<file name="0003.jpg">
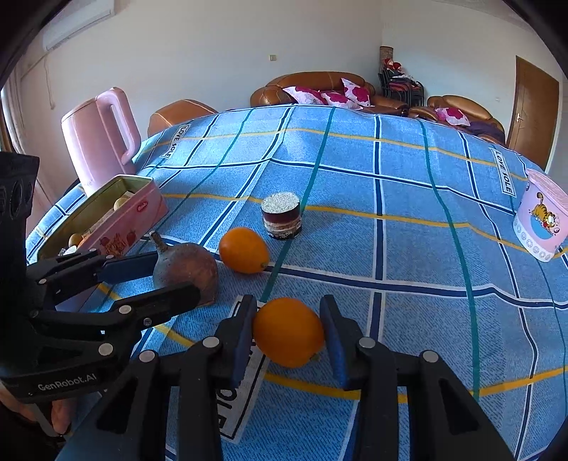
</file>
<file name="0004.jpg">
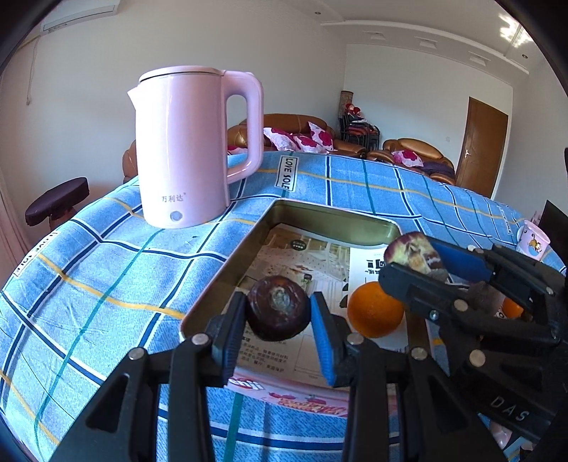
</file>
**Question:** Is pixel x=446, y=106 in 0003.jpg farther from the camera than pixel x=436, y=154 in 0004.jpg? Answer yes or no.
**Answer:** No.

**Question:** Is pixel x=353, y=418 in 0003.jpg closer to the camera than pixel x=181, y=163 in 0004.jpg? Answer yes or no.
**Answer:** Yes.

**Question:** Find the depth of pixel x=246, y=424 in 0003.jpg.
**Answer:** 0.089 m.

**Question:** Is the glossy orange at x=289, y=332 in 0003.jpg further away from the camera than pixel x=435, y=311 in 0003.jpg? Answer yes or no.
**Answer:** No.

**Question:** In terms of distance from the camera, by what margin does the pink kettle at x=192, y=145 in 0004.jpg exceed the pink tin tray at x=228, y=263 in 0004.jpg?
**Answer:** 0.083 m.

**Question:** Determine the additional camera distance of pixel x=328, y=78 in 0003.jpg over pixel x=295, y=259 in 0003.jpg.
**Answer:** 2.051 m.

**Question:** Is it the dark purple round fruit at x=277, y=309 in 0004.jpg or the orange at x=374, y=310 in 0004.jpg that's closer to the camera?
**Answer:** The dark purple round fruit.

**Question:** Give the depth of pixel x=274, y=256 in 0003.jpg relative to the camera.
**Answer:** 0.176 m.

